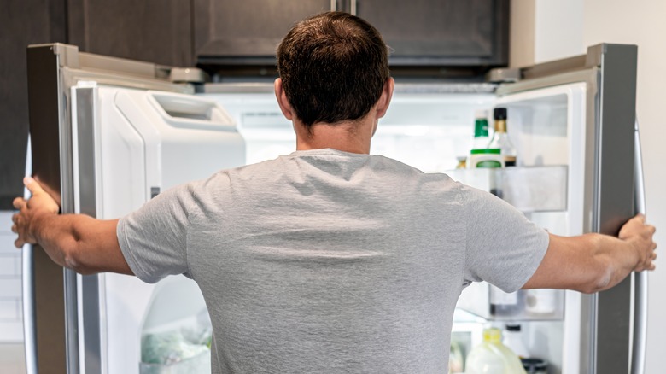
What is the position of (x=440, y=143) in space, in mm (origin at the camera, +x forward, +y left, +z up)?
(1823, -304, 122)

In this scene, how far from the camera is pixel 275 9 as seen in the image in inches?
69.8

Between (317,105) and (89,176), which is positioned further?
(89,176)

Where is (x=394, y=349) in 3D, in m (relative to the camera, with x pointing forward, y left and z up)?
(0.88, -0.08, -0.22)

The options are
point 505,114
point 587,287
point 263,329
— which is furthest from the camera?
point 505,114

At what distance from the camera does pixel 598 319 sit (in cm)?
133

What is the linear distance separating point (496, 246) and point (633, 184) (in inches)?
22.3

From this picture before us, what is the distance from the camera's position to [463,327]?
1.70 m

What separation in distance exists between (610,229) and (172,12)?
4.07 ft

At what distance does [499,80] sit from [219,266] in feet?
3.11

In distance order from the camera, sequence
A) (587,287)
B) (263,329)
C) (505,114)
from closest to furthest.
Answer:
1. (263,329)
2. (587,287)
3. (505,114)

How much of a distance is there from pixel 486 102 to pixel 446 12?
0.91 ft

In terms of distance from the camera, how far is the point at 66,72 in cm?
127

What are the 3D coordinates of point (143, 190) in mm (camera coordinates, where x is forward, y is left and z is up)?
(1334, 392, -8)

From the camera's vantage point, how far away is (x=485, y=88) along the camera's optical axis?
163 centimetres

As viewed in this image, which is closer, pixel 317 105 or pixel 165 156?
pixel 317 105

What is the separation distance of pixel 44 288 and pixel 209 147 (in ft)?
1.49

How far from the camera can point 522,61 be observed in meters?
1.72

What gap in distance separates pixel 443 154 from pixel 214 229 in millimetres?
1060

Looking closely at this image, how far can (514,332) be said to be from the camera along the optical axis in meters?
1.69

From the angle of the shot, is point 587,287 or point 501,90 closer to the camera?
point 587,287

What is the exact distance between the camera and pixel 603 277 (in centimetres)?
117

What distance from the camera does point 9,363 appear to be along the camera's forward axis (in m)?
2.12
